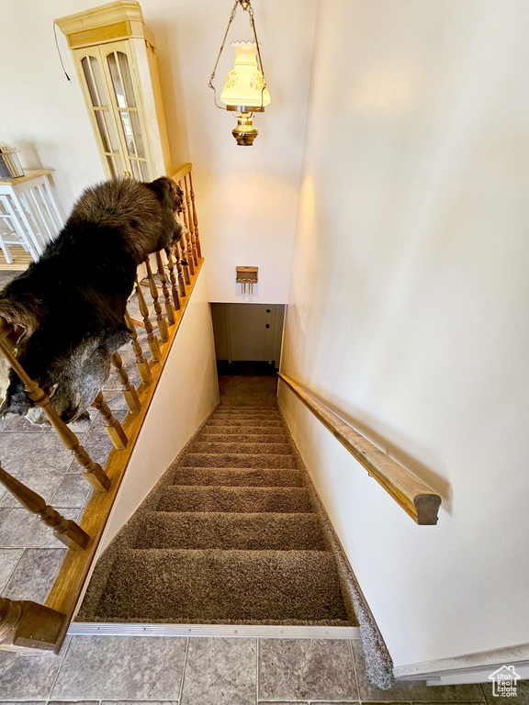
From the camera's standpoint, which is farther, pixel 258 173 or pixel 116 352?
pixel 258 173

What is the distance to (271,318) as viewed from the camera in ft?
17.7

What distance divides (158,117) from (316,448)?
267 centimetres

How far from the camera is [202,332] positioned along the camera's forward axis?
11.8 feet

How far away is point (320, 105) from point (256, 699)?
9.79 feet

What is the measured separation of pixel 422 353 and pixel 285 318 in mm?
3615

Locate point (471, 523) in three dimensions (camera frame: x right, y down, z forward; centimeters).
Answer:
(42, 35, 64)

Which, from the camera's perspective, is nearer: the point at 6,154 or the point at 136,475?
the point at 136,475

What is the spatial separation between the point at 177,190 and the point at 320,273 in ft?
3.30

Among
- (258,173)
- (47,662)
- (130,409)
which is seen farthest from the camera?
(258,173)

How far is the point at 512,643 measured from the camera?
58 centimetres

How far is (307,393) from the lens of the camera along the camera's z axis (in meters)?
2.18

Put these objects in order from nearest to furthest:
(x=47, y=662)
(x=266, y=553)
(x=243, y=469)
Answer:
(x=47, y=662), (x=266, y=553), (x=243, y=469)

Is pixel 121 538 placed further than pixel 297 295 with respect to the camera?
No

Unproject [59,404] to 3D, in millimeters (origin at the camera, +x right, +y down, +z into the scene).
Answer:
(-708, 179, 1079)

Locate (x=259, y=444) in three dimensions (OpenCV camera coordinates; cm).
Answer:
(-5, 85, 288)

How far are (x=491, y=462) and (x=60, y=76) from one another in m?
3.72

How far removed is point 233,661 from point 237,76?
2919 mm

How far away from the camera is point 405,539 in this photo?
34.4 inches

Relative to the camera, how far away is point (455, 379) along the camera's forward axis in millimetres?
686

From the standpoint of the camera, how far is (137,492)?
153 centimetres

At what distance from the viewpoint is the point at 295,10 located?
7.52 ft

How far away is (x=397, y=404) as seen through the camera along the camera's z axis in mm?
940
